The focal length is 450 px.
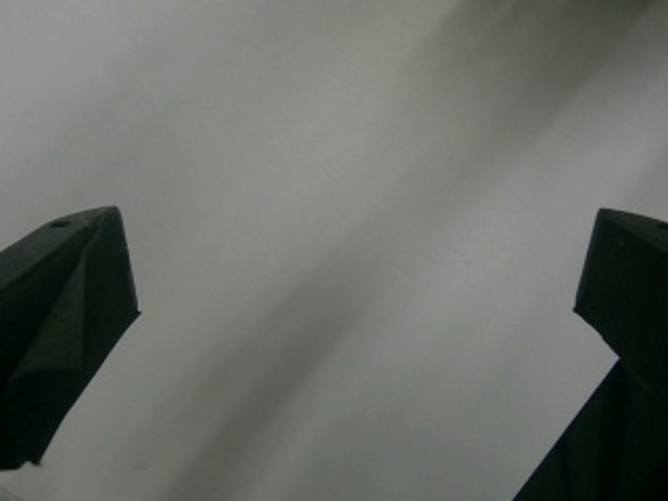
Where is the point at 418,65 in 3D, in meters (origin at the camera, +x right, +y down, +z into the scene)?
(0.031, -0.067, 0.164)

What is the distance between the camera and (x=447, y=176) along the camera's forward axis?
6.49 inches

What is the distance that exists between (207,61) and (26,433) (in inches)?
5.08

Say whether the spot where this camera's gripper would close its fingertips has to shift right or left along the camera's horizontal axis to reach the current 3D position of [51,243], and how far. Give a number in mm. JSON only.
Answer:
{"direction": "left", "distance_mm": 48}

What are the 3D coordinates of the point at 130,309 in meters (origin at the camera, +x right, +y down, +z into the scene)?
(-0.038, 0.011, 0.085)

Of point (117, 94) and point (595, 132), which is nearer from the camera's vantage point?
point (117, 94)

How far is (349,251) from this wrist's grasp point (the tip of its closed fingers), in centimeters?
5.3

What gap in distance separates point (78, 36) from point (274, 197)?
8.3cm

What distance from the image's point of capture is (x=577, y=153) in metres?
0.17

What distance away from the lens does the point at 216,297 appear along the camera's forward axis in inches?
6.08

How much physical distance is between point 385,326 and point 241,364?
5.2cm

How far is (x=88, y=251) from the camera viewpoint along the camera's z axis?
0.239 feet

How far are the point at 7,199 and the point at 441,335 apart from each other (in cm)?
15.3

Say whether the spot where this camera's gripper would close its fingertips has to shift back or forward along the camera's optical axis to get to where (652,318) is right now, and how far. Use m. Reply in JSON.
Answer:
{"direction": "back", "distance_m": 0.033}

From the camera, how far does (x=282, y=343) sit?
0.16 m

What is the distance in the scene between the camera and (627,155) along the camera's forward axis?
174 millimetres

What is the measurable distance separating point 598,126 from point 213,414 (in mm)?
177

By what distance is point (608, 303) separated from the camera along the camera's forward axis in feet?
0.28

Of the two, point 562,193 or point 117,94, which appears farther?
point 562,193

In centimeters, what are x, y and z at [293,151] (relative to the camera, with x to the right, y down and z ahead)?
(-1.4, -3.4, 15.8)

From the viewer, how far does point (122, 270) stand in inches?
3.24

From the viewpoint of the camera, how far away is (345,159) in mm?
160

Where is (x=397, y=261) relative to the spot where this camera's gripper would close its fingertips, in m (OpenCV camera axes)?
(0.018, 0.009, 0.055)

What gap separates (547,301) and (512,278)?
0.055ft
